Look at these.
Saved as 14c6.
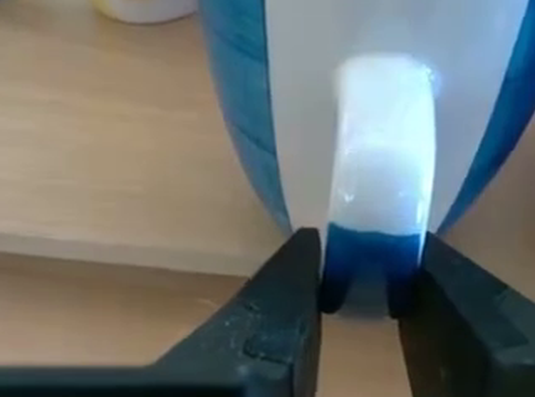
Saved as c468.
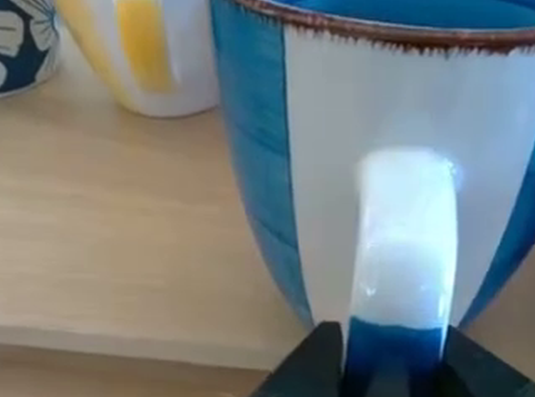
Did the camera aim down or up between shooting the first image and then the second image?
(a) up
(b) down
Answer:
a
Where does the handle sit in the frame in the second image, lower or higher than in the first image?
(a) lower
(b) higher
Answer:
a
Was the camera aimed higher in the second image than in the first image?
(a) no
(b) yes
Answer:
b
